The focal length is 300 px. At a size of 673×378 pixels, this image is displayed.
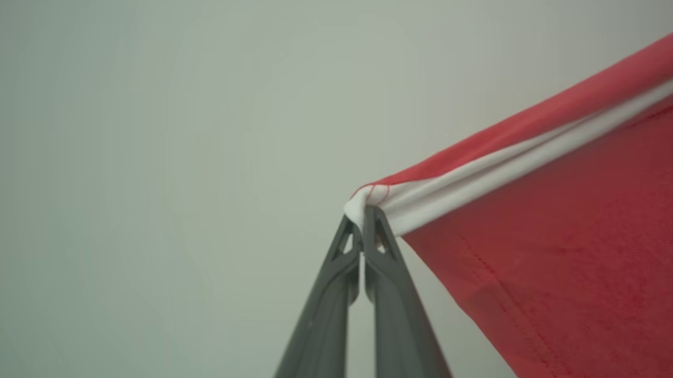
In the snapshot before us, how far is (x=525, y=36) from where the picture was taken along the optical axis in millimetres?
404

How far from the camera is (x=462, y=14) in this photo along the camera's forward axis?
1.337ft

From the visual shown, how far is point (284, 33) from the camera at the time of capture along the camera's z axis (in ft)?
1.438

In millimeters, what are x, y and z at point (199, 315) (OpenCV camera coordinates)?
(-209, 194, 450)

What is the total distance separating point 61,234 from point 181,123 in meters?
0.264

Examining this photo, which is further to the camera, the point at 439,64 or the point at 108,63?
the point at 108,63

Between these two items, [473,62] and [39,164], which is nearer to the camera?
[473,62]

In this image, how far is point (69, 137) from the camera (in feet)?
1.528

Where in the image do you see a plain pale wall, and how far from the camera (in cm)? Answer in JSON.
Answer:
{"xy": [150, 128], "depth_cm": 46.1}

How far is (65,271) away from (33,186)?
142 millimetres

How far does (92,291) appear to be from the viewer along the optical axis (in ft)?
1.552

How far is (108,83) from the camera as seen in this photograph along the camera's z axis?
46.3 cm

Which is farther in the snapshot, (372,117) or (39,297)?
(39,297)

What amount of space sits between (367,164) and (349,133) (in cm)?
5.0

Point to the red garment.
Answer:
[607,249]

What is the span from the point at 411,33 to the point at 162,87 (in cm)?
37.1

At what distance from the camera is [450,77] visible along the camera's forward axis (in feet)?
1.336

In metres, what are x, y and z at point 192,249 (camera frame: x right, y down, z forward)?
(-0.218, 0.092, 0.455)

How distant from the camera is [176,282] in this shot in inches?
18.06
